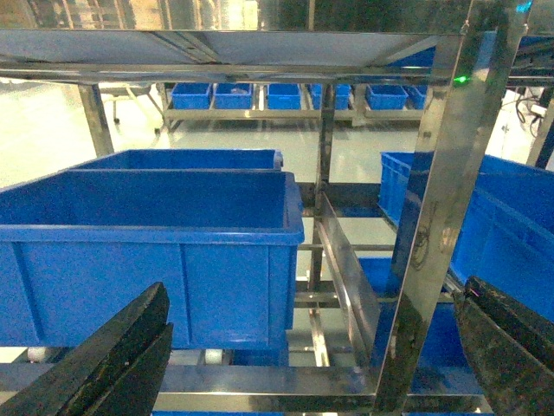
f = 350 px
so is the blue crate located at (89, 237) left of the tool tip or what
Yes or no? yes
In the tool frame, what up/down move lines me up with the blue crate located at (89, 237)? down: 5.7 in
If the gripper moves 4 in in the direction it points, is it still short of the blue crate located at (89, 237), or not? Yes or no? yes
